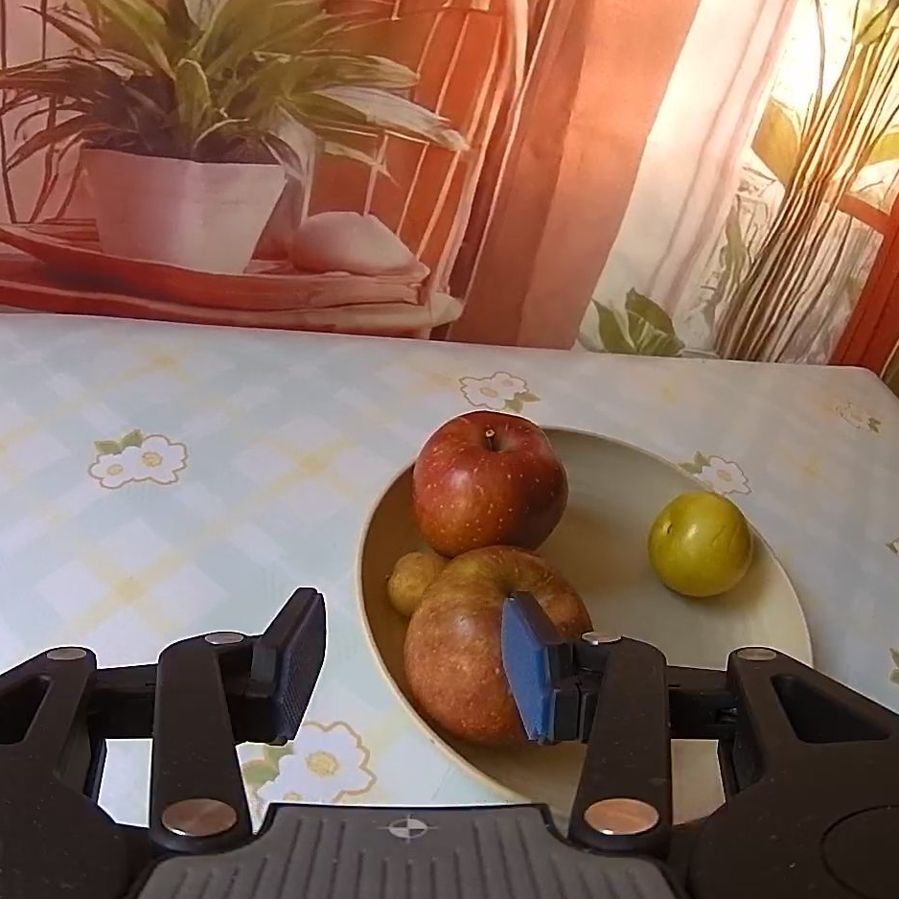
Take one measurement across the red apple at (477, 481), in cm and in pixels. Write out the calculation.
Physical size ≈ 5.9 cm
Edges: (412, 488), (565, 474)
Size in pixels = √((565 - 412)² + (488 - 474)²) = 154 px
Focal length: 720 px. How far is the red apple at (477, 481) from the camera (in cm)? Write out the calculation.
Depth = focal length × physical size / size in pixels = 720 × 5.9 / 154 = 27.6 cm
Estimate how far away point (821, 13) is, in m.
0.419
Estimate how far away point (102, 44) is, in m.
0.374
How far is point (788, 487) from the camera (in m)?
0.395
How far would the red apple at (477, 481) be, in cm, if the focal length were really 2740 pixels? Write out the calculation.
Depth = focal length × physical size / size in pixels = 2740 × 5.9 / 154 = 105.0 cm
